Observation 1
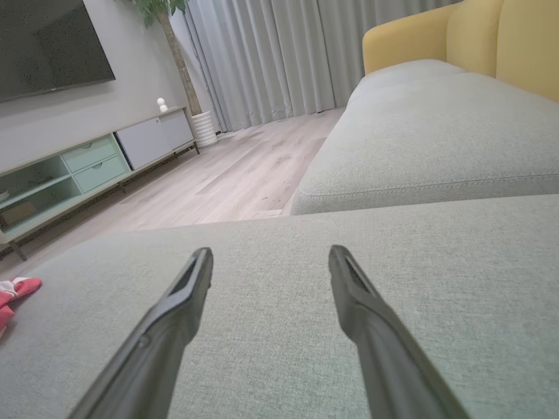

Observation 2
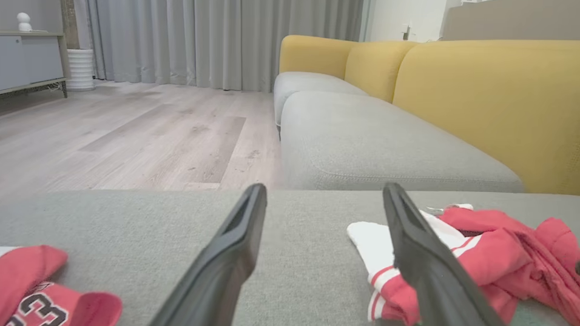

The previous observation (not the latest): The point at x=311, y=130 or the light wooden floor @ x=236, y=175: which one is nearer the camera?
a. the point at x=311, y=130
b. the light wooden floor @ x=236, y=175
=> b. the light wooden floor @ x=236, y=175
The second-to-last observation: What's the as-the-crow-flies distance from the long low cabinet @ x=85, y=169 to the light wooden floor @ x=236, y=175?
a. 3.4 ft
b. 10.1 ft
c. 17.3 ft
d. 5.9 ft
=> a. 3.4 ft
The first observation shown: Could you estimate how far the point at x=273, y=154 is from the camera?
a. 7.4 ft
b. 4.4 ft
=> a. 7.4 ft
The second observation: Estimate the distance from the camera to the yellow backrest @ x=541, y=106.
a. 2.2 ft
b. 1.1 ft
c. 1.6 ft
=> a. 2.2 ft
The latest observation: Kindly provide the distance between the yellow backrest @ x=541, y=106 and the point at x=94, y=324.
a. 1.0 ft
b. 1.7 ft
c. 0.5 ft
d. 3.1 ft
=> d. 3.1 ft
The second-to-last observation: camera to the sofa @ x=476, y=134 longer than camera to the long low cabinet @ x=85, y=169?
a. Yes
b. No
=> b. No
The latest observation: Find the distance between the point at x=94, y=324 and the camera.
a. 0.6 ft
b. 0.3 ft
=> a. 0.6 ft
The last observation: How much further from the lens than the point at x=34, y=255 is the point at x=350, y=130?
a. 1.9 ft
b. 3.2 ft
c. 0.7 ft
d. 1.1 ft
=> a. 1.9 ft
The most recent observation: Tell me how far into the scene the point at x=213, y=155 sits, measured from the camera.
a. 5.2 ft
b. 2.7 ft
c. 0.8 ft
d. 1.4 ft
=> a. 5.2 ft
